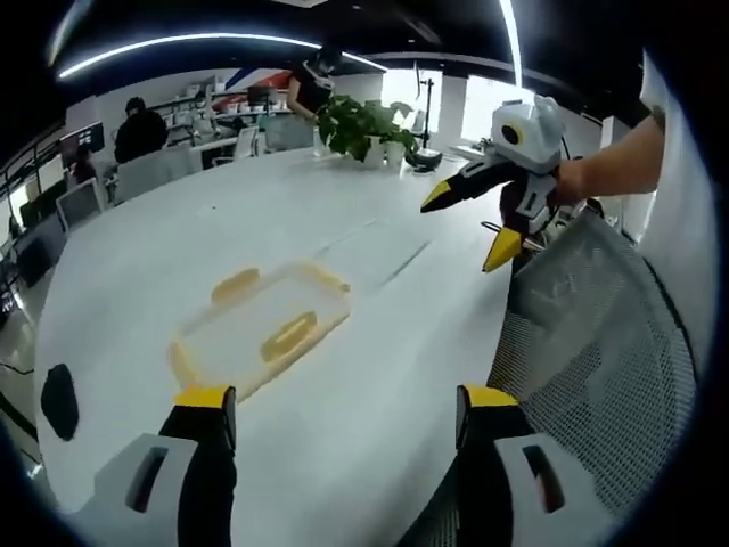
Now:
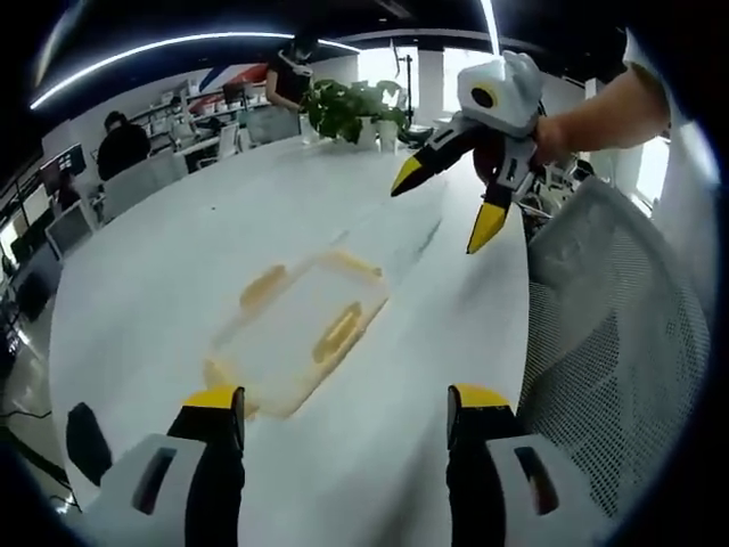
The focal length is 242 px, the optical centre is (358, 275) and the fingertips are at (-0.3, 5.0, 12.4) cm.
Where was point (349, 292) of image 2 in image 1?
[312, 302]
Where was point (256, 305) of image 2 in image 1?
[226, 303]
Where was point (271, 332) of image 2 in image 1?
[234, 328]
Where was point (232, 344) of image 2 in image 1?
[197, 334]
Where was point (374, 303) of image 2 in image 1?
[334, 316]
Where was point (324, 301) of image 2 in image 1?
[288, 307]
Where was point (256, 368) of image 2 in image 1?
[215, 358]
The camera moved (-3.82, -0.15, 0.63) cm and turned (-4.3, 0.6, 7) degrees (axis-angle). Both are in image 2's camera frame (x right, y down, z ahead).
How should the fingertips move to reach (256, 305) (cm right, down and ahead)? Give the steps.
Match in image 1: (226, 303)
Lens distortion: too large to triangulate
Depth ≈ 24.1 cm
Right of the camera ≈ -10.9 cm
Down from the camera ≈ 3.2 cm
From the fingertips = (right, down, depth) - fingertips = (-10.9, 3.2, 24.1) - (-0.3, 5.0, 12.4) = (-10.6, -1.8, 11.7) cm
Between the fingers? no
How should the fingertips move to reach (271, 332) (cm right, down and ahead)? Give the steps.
Match in image 1: (234, 328)
Lens distortion: too large to triangulate
Depth ≈ 21.6 cm
Right of the camera ≈ -8.3 cm
Down from the camera ≈ 5.4 cm
From the fingertips = (right, down, depth) - fingertips = (-8.3, 5.4, 21.6) - (-0.3, 5.0, 12.4) = (-8.0, 0.4, 9.2) cm
Between the fingers? no
